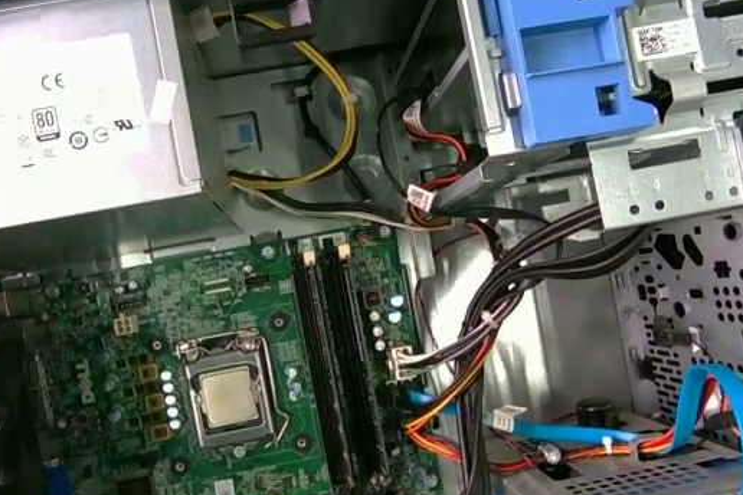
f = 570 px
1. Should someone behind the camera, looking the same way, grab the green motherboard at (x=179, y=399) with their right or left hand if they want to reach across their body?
right
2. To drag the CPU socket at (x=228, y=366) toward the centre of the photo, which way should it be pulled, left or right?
right
